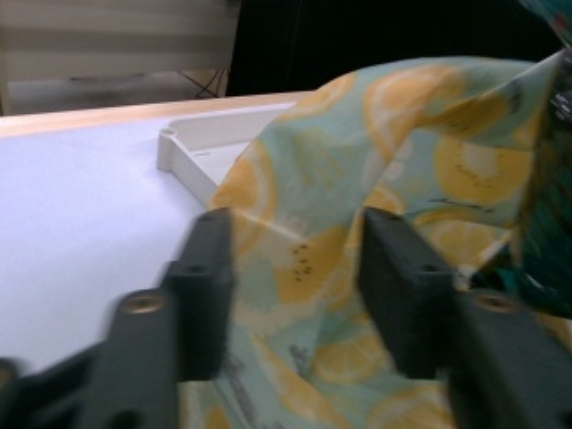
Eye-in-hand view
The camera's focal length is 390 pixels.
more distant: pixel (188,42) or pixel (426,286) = Pixel (188,42)
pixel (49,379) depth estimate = 5.8 cm
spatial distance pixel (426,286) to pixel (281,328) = 6.5 cm
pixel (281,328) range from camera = 12.9 cm
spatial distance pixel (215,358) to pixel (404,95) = 11.2 cm
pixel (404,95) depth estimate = 14.2 cm
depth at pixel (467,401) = 6.9 cm
